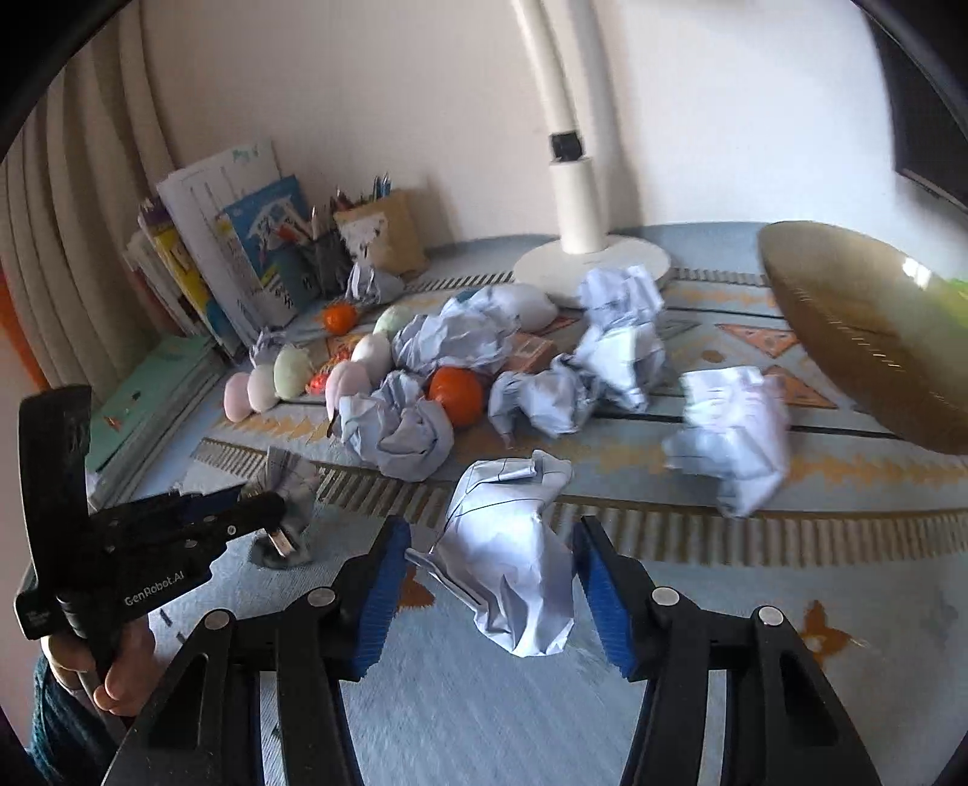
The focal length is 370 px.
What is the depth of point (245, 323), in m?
0.435
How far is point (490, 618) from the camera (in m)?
0.099
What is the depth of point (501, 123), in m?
0.327
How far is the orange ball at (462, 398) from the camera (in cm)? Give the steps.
Actual size ≈ 3.8 cm
Edges: (438, 369), (479, 418)
Apparent size = sqrt((479 - 438)^2 + (418 - 369)^2) = 64 px
Distance from the camera = focal length * actual size / apparent size = 370 * 3.8 / 64 = 22.0 cm
